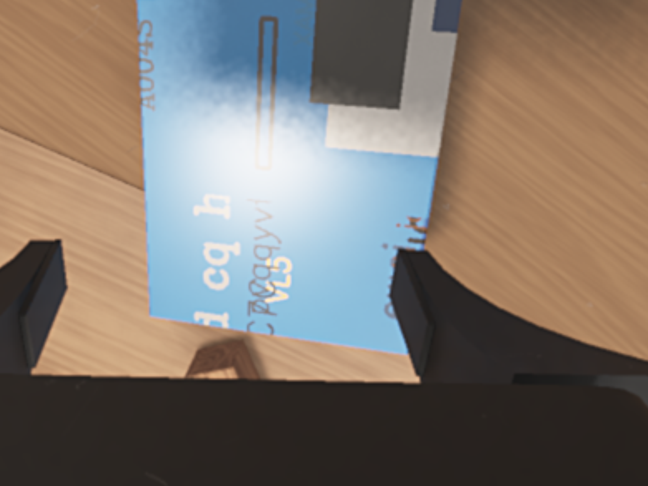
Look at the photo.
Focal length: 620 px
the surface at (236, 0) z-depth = 18.7 cm.
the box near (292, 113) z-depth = 20.2 cm.
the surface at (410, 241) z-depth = 21.8 cm.
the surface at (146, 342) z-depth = 34.9 cm.
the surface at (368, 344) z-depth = 23.9 cm.
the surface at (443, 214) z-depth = 29.9 cm.
